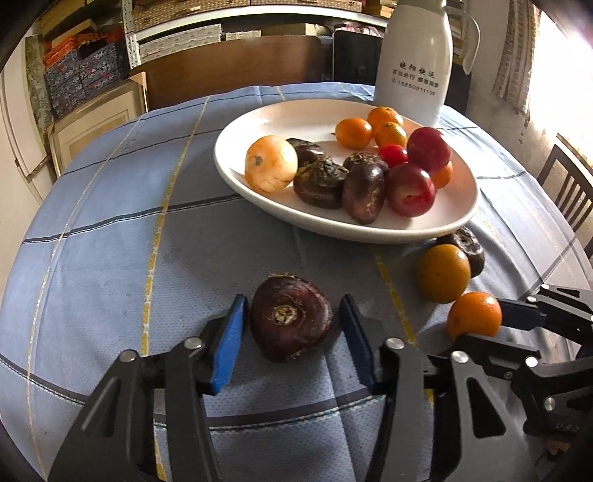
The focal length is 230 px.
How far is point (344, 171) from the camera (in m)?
0.153
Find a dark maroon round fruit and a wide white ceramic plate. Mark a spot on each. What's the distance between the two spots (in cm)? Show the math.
Dark maroon round fruit: pixel (291, 315), depth: about 10.3 cm
Wide white ceramic plate: pixel (311, 119), depth: about 26.6 cm
Offset across the image: about 19.7 cm
Depth offset = 26.6 - 10.3 = 16.3 cm
Total distance = sqrt(offset across the image^2 + depth offset^2) = sqrt(19.7^2 + 16.3^2) = 25.6 cm
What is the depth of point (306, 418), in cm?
8.9
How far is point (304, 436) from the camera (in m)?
0.082
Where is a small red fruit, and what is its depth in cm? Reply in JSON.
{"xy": [429, 151], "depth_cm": 13.6}
